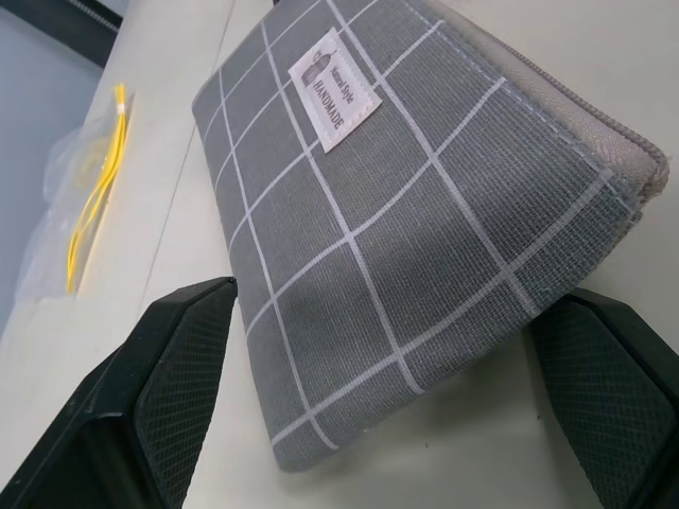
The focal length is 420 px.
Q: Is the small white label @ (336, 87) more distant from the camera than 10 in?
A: No
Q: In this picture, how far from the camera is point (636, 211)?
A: 0.07 m
